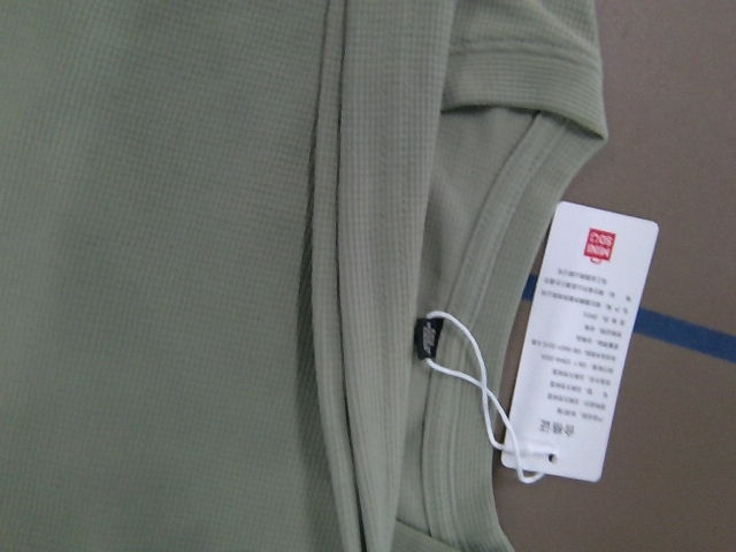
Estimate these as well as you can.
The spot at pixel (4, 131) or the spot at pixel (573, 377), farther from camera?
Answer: The spot at pixel (573, 377) is farther.
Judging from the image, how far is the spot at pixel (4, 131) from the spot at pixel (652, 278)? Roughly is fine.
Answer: My estimate is 232 millimetres.
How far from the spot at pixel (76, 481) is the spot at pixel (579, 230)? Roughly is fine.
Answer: It comes to 198 millimetres.
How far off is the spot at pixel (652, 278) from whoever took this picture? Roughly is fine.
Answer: Approximately 200 millimetres.
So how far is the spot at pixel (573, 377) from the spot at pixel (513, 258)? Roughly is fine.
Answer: Roughly 51 millimetres in a straight line.
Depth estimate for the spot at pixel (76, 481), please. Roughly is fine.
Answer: 182 millimetres or so.
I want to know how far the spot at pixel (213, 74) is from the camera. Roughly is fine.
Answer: 178 millimetres, roughly.
